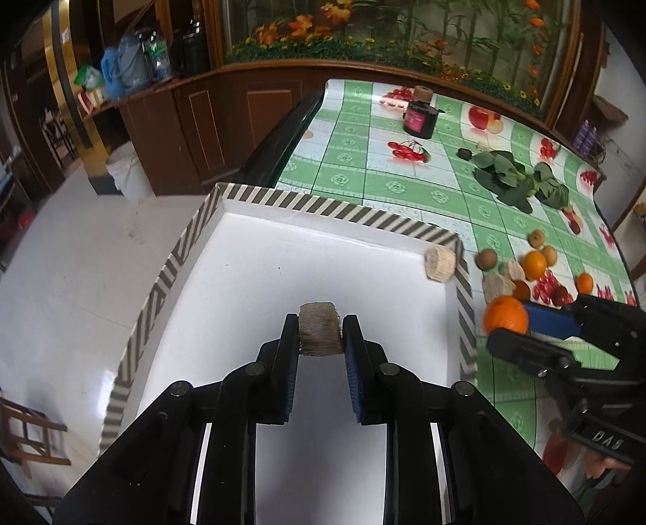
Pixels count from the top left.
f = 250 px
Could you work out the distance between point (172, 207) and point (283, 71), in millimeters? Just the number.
1017

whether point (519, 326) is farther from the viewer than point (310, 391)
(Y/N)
N

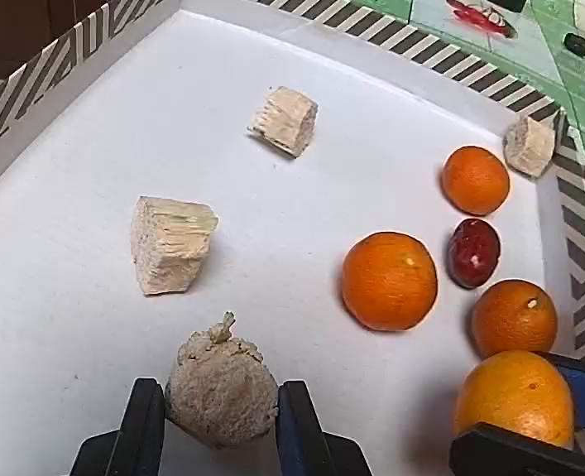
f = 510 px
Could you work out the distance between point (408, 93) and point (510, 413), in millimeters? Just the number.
198

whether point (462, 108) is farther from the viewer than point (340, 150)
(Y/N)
Y

